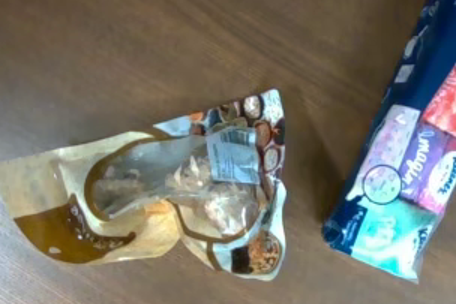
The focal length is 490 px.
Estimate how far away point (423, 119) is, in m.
0.32
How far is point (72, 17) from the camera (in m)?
0.38
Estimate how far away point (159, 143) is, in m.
0.38
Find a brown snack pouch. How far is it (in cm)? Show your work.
Pixel: (131, 192)
Opposite edges: (36, 247), (281, 182)
Size in the image = √((281 - 36)² + (247 - 182)²) = 253 px
Actual size ≈ 17.7 cm
Depth = focal length × actual size / size in the image = 490 × 17.7 / 253 = 34.3 cm
